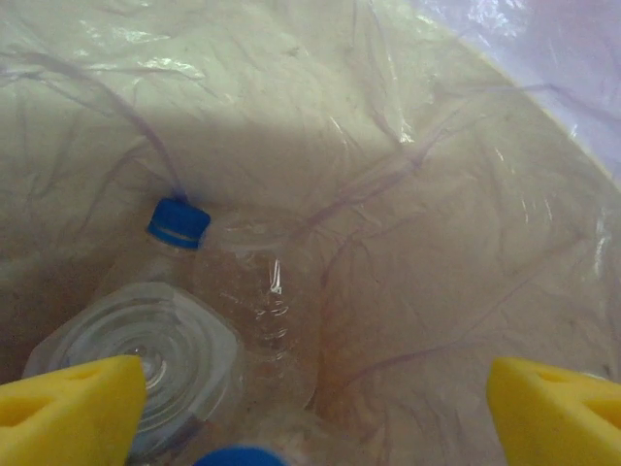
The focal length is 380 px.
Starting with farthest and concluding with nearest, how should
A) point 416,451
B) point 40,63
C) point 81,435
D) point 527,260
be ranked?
point 416,451 > point 527,260 > point 40,63 > point 81,435

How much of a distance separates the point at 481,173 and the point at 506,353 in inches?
3.08

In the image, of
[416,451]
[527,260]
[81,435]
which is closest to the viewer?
[81,435]

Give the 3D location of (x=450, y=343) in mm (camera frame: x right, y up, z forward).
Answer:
(68, -53, 183)

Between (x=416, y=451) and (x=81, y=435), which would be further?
(x=416, y=451)

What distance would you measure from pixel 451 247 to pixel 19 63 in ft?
0.595

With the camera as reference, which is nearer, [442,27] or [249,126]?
[442,27]

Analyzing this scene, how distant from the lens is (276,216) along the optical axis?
0.726 feet

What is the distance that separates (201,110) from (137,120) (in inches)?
1.14

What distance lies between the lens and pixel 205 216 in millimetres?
207

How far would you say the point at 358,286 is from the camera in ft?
0.708

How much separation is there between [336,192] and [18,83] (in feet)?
0.456

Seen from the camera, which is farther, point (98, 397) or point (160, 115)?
point (160, 115)

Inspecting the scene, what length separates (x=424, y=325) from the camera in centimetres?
19.2

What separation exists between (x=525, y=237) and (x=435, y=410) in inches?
3.85

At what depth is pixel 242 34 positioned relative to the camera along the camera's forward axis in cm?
15.2

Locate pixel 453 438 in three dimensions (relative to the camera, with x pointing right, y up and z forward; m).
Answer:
(0.068, -0.098, 0.181)

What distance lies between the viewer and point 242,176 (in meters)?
0.206

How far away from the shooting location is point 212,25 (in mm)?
147

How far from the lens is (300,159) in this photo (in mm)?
195

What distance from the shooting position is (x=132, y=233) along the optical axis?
0.691 ft

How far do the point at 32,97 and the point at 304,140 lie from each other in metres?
0.111

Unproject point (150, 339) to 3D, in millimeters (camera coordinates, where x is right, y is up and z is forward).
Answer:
(-67, -45, 159)
